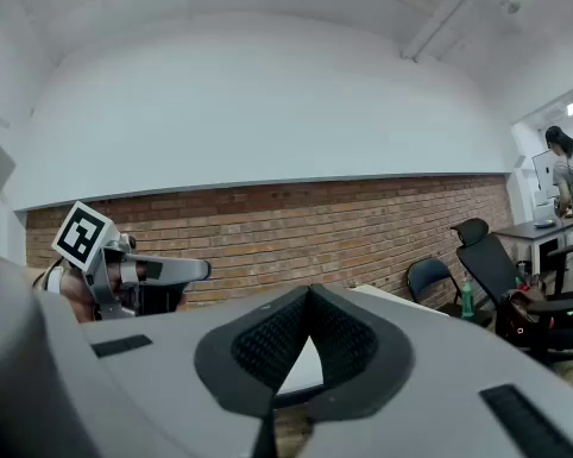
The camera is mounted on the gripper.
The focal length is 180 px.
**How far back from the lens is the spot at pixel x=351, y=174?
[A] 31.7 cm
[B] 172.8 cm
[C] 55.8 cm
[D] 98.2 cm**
D

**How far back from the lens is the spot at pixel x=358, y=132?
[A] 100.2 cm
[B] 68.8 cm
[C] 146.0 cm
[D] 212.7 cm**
A

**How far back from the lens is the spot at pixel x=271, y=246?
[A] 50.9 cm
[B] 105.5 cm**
B

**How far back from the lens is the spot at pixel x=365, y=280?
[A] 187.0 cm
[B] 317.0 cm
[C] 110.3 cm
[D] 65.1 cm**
C

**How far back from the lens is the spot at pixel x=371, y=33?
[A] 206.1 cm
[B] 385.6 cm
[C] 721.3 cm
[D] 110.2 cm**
D

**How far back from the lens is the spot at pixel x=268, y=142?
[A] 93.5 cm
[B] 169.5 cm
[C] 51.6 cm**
A

